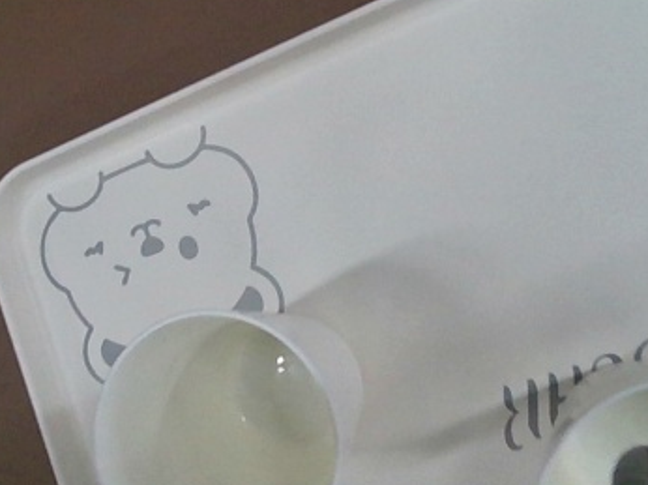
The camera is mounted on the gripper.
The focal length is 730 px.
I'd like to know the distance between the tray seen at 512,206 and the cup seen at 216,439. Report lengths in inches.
around 5.6 inches

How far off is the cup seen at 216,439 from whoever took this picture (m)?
around 0.280 metres

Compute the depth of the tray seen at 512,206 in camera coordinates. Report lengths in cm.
around 26.5 centimetres

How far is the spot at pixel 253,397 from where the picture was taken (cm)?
around 28.9 centimetres

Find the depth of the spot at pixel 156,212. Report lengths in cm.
around 30.1 centimetres

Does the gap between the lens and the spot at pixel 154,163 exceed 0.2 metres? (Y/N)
Y

